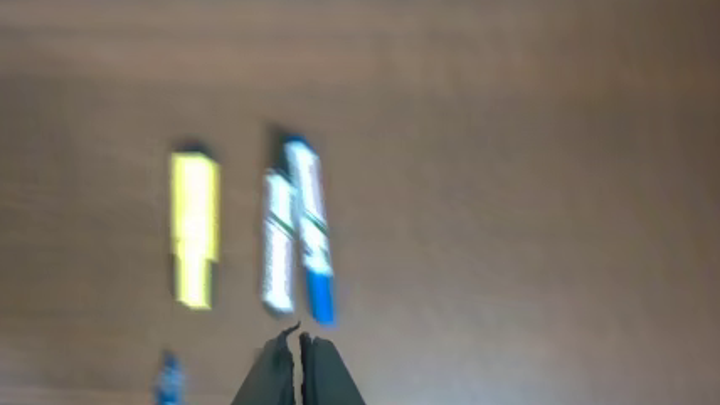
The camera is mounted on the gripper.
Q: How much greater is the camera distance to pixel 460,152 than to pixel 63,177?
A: roughly 6.3 centimeters
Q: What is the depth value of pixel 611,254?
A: roughly 46.4 centimeters
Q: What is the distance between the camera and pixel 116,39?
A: roughly 40.8 centimeters
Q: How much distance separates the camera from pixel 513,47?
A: roughly 47.2 centimeters
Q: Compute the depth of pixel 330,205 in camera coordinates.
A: roughly 42.4 centimeters
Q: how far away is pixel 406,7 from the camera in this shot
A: roughly 45.8 centimeters
